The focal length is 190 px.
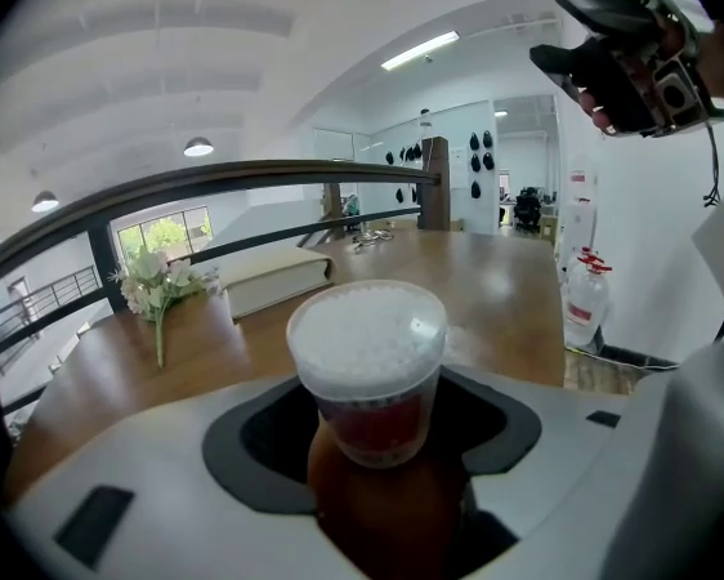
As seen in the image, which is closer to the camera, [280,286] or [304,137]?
[280,286]

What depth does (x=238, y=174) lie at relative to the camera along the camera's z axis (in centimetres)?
44.1

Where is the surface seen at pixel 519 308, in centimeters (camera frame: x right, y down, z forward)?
(16.8, 2.3, 17.3)

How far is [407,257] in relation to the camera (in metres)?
0.387

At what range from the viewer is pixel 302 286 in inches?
10.83

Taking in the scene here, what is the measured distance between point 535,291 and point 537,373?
0.477 feet

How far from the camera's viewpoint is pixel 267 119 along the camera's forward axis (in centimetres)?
246.8

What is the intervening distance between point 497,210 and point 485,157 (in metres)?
0.811

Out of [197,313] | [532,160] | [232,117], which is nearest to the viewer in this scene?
[197,313]

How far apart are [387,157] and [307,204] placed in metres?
2.289

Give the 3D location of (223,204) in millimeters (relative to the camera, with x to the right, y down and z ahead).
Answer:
(-4581, -2726, 5314)

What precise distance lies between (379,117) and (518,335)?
4.407m

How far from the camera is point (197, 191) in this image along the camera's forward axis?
15.41 inches

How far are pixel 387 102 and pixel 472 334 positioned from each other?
4378 mm

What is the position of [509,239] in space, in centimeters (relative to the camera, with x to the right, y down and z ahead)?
(41.1, -13.7, 44.9)

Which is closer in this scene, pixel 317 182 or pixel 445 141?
pixel 317 182

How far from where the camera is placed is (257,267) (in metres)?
0.260

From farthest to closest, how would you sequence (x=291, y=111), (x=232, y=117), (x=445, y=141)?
1. (x=232, y=117)
2. (x=291, y=111)
3. (x=445, y=141)

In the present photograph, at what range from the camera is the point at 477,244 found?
432 millimetres

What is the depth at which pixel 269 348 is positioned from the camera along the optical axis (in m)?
0.175

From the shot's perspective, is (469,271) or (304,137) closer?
(469,271)

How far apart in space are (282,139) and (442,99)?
2656 millimetres

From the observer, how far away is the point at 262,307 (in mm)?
246
